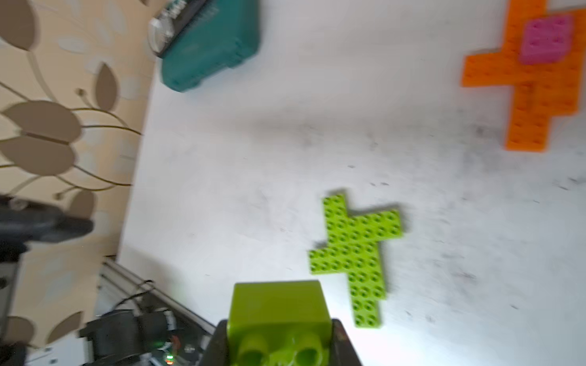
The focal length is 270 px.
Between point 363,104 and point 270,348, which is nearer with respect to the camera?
point 270,348

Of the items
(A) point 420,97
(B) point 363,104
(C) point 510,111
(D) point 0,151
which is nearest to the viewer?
(C) point 510,111

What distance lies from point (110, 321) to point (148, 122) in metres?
0.45

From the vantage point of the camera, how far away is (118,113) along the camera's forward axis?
703mm

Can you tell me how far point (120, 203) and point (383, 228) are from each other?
2.405 ft

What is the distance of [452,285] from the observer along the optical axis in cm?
30.2

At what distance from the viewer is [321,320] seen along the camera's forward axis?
3.14 inches

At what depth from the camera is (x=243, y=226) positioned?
467mm

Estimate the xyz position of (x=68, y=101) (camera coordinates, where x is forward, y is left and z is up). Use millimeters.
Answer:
(609, 538, 183)

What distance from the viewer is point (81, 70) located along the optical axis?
62.1cm

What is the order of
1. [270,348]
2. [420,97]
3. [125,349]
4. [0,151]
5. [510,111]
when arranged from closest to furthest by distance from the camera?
[270,348] < [510,111] < [420,97] < [125,349] < [0,151]

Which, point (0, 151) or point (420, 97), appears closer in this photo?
point (420, 97)

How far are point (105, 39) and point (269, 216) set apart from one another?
0.62 m

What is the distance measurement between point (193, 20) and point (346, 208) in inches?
19.33

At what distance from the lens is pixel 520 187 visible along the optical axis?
28.6 centimetres

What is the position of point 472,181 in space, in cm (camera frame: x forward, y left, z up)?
(30.8, -19.9, 0.2)

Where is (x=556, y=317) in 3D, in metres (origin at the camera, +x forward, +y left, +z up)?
(0.259, -0.245, -0.118)

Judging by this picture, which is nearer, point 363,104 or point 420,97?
point 420,97

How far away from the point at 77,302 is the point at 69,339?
0.36 meters

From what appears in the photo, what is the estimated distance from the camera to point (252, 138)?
48.6cm

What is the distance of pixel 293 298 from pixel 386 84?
351 mm

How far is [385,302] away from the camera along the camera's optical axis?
0.33m

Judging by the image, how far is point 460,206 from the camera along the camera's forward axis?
310mm
